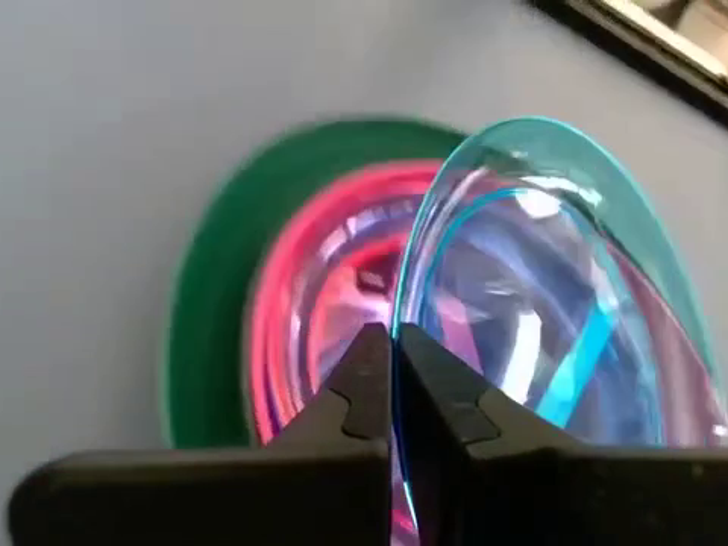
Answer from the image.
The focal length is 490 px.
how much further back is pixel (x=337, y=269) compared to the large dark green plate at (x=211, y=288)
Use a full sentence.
Measured from the camera, pixel (x=337, y=269) sits behind the large dark green plate at (x=211, y=288) by 2.7 centimeters.

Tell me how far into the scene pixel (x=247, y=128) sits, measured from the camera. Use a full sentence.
Relative to the camera, pixel (x=247, y=128) sits at a depth of 23.5 centimeters.

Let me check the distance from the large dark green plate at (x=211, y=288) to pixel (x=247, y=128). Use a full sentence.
The Euclidean distance from the large dark green plate at (x=211, y=288) to pixel (x=247, y=128) measures 11.2 centimeters.

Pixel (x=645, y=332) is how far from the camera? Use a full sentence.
From the lens, pixel (x=645, y=332) is about 17.0 centimeters away.

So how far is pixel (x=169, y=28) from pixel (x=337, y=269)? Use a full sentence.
The real-world distance between pixel (x=169, y=28) and pixel (x=337, y=269) is approximately 16.6 centimeters.

